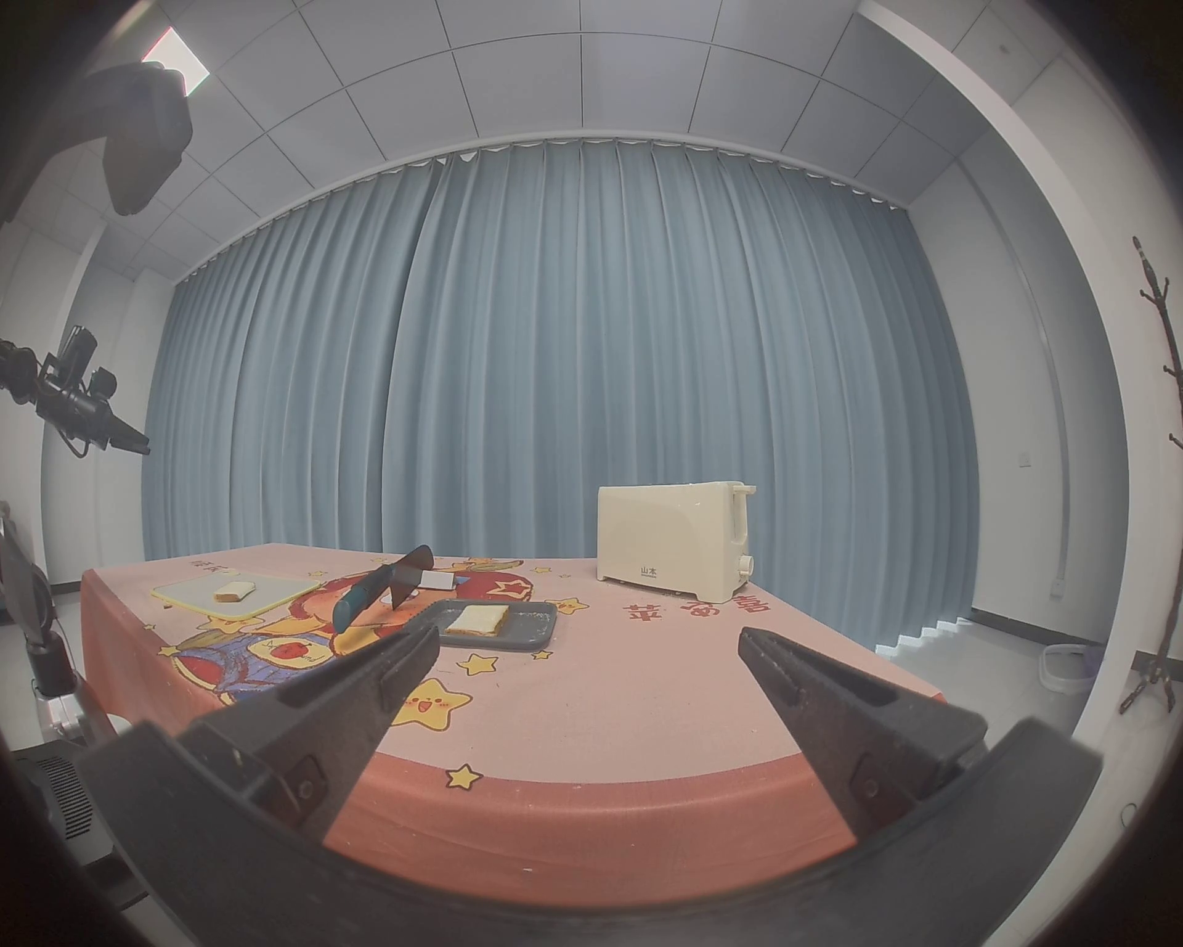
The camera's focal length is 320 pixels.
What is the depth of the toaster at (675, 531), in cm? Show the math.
Real span ≈ 15.0 cm
Opposite edges: (674, 590), (676, 484)
Span in pixels = sqrt((676 - 674)^2 + (590 - 484)^2) = 106 px
Distance from the camera = focal length * real span / span in pixels = 320 * 15.0 / 106 = 45.3 cm
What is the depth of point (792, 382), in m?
1.24
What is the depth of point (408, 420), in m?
1.23
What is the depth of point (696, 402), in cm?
125.3
